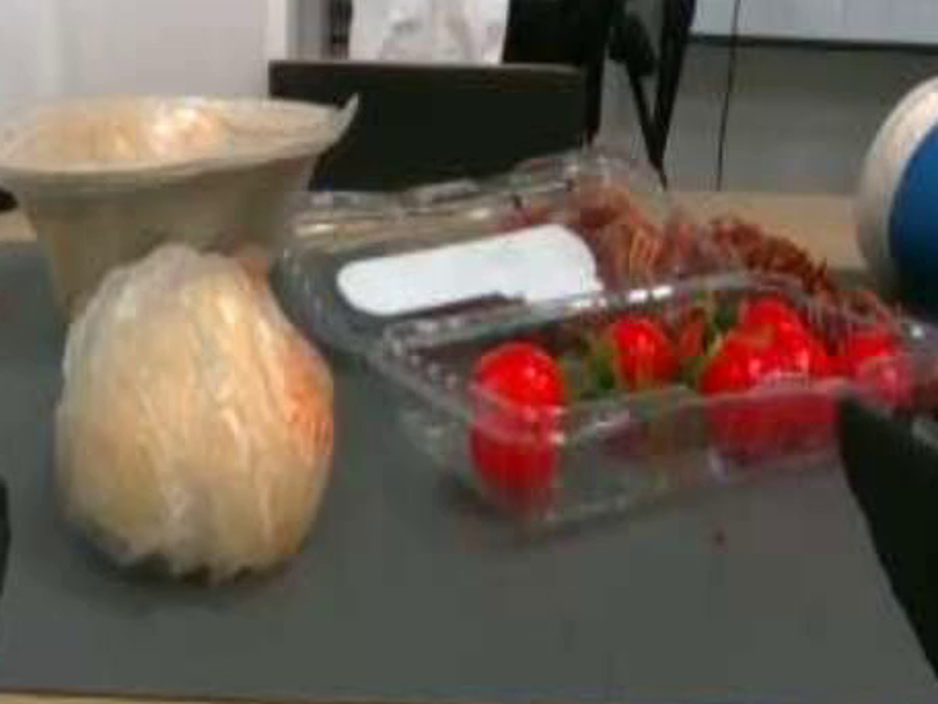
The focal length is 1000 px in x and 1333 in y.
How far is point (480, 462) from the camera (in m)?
0.30
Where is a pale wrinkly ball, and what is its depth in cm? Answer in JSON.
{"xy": [192, 420], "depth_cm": 25.3}
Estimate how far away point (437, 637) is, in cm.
24.8
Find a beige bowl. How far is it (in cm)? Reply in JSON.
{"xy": [124, 173], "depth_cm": 38.5}
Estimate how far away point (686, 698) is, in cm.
22.7
